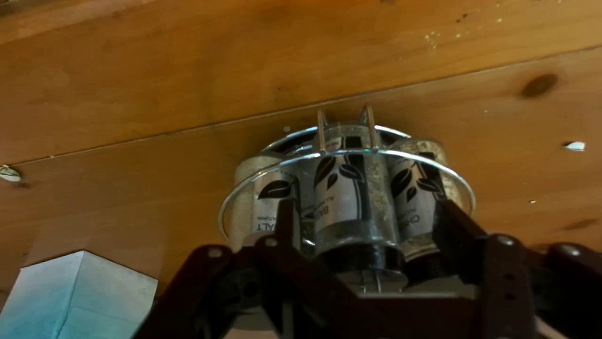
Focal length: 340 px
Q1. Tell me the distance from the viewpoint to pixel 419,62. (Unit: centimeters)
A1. Its depth is about 18.6 cm.

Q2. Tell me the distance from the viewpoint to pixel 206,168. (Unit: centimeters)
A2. Its depth is about 25.8 cm.

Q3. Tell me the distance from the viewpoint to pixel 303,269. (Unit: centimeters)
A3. Its depth is about 9.9 cm.

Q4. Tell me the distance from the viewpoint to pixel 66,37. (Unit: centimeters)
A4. Its depth is about 17.0 cm.

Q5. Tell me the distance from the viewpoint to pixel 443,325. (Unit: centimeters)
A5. Its depth is about 8.5 cm.

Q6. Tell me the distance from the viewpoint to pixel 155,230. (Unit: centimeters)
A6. Its depth is about 34.0 cm.

